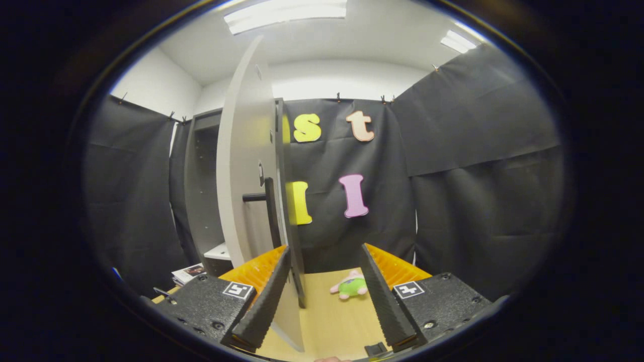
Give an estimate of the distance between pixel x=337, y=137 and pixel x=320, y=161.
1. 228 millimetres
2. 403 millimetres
1. 228 millimetres
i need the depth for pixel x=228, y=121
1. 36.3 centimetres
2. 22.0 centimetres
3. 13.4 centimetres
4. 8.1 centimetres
3. 13.4 centimetres
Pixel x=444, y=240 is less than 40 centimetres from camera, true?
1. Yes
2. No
2. No
